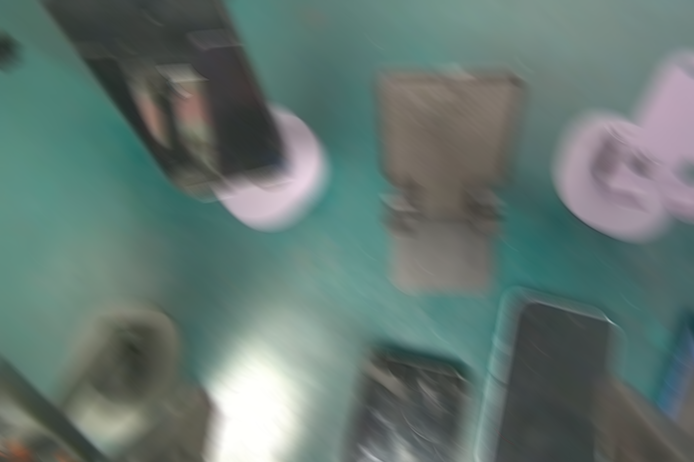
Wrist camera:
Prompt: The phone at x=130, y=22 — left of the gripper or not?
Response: yes

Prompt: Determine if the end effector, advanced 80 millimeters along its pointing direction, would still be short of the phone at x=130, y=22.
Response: yes

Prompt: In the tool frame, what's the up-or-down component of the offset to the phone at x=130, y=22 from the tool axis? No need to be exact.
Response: up: 67 millimeters

